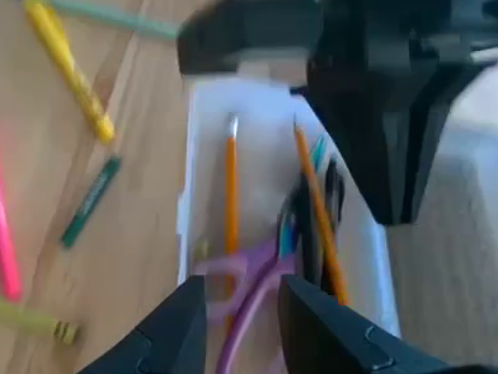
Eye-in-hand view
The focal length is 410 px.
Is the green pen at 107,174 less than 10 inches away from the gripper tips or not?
yes
